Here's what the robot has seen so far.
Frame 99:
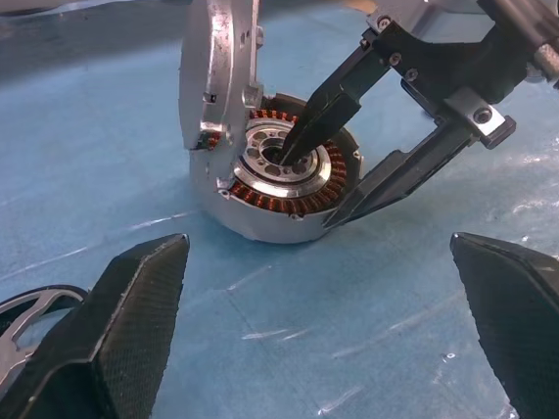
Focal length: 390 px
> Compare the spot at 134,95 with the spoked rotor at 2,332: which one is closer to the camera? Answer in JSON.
{"estimate": "spoked rotor at 2,332"}
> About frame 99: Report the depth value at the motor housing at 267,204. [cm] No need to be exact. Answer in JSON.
{"estimate_cm": 19}
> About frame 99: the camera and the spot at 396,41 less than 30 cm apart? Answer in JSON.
{"estimate": true}
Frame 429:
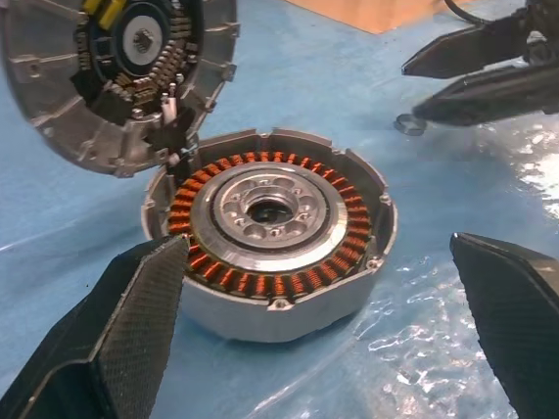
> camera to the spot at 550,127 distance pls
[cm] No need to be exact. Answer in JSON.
{"estimate_cm": 26}
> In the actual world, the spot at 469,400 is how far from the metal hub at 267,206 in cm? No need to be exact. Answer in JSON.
{"estimate_cm": 10}
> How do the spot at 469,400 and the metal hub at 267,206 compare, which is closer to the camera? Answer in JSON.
{"estimate": "spot at 469,400"}
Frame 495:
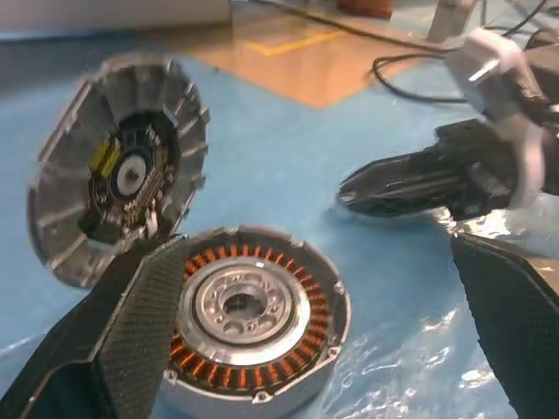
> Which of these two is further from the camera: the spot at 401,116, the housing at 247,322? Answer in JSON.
{"estimate": "spot at 401,116"}
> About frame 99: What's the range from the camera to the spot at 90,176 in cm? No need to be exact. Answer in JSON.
{"estimate_cm": 24}
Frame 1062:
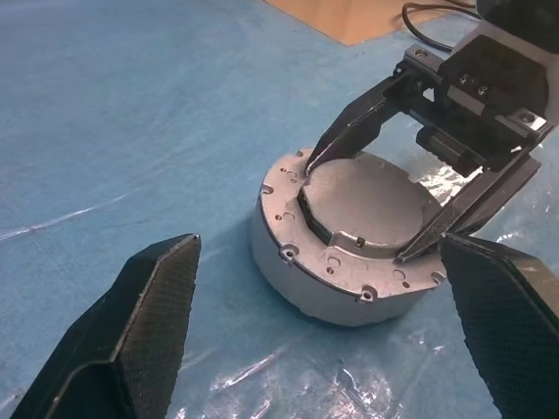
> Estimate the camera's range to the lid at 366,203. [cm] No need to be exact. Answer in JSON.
{"estimate_cm": 18}
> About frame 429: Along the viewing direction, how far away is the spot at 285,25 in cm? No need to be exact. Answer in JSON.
{"estimate_cm": 36}
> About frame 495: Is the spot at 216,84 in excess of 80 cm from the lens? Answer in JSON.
{"estimate": false}
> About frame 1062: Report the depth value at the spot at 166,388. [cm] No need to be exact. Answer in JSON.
{"estimate_cm": 8}
